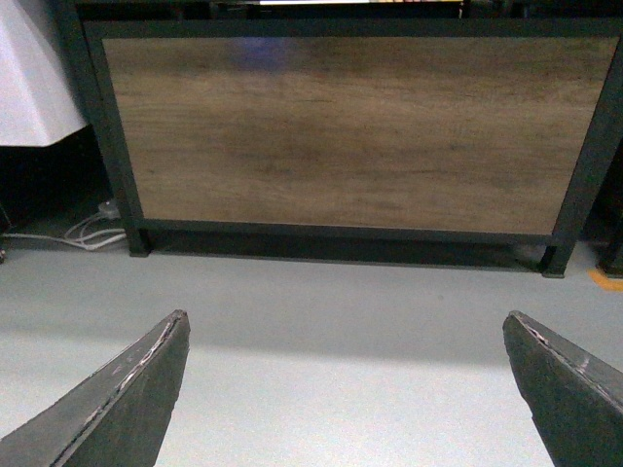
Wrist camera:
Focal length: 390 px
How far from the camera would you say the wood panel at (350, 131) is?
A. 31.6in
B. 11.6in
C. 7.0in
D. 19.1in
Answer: A. 31.6in
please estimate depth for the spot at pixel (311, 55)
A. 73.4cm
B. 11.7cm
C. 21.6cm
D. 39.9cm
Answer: A. 73.4cm
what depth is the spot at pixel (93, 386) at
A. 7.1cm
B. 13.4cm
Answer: A. 7.1cm
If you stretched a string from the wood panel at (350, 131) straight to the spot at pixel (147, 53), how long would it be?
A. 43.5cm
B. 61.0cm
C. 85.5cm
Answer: A. 43.5cm
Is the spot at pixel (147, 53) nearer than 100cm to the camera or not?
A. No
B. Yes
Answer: B. Yes
